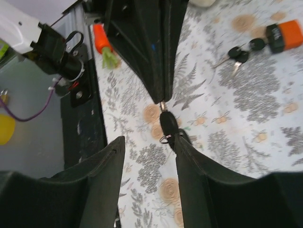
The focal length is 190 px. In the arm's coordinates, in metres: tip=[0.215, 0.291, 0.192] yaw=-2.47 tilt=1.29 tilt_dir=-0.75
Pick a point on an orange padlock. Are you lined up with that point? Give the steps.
Orange padlock: pixel (284, 36)
Going straight down, the gripper lands at: (200, 165)
Offset right in the picture ~ 0.150 m
Offset up in the picture ~ 0.179 m
Picture right, in the arm's axes = (cos(yaw), sin(yaw)) = (cos(-2.47), sin(-2.47)) = (-0.783, -0.622)
Picture up, in the arm's axes = (-sin(yaw), cos(yaw)) = (0.622, -0.783)
Move = offset right * picture right + offset up * picture up = 0.150 * (-0.783, -0.622) + 0.179 * (0.622, -0.783) = (-0.006, -0.233) m
Goal = tip + move = (0.215, 0.291) + (-0.006, -0.233) = (0.209, 0.058) m
Distance to move = sqrt((-0.006)**2 + (-0.233)**2) = 0.233 m
Lined up (within 0.02 m)? 0.233 >= 0.02, so no
